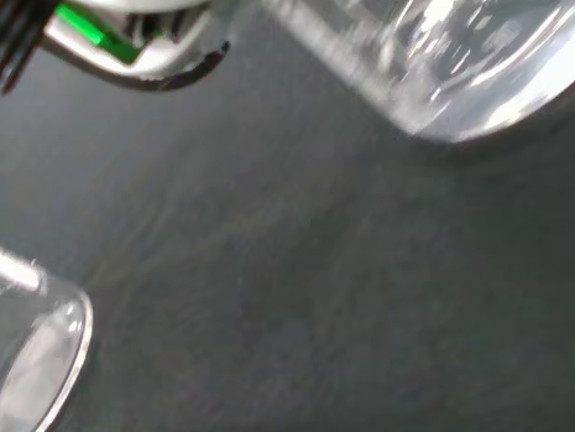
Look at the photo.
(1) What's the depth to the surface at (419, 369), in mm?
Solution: 137 millimetres
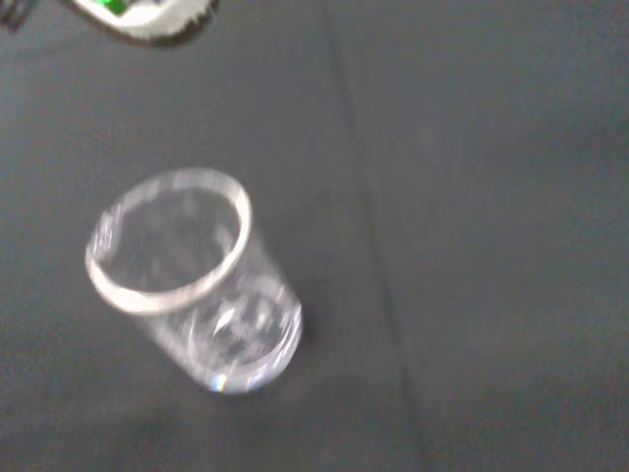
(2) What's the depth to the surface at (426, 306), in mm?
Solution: 317 millimetres
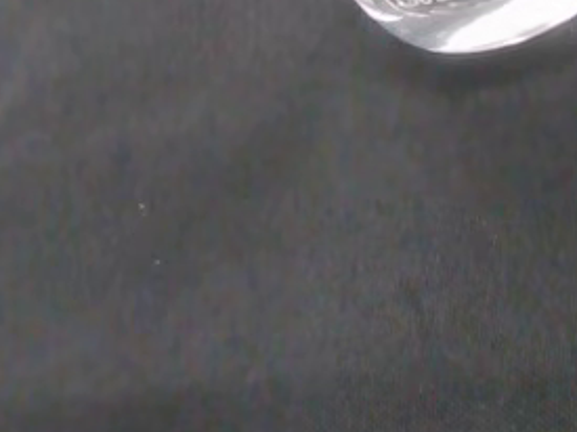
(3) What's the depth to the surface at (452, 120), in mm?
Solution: 222 millimetres
